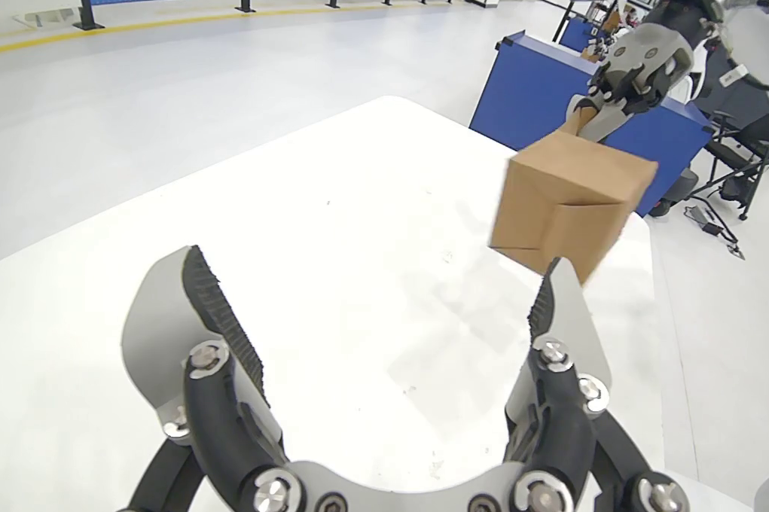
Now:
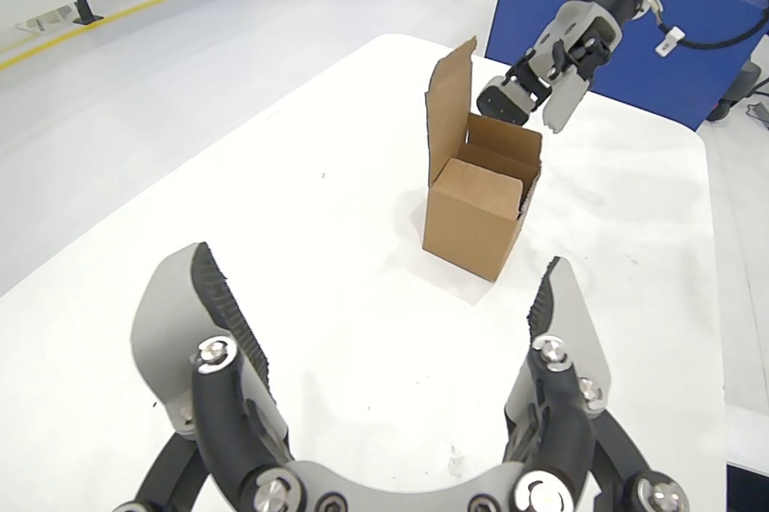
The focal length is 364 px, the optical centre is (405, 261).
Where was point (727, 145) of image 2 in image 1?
[665, 239]
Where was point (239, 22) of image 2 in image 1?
[240, 59]
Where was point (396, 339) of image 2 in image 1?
[389, 357]
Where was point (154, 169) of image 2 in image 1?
[129, 180]
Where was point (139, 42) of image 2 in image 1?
[137, 58]
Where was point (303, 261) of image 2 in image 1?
[308, 278]
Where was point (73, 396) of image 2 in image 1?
[70, 372]
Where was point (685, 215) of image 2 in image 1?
[633, 285]
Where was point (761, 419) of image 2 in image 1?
[693, 485]
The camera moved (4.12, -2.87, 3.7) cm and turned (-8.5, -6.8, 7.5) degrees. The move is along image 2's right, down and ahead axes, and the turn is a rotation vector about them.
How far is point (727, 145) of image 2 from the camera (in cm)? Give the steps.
In image 1: (665, 239)
Lens distortion: too large to triangulate
Depth ~ 194.7 cm
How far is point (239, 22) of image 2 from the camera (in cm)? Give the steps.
In image 1: (240, 59)
Lens distortion: too large to triangulate
Depth ~ 234.5 cm
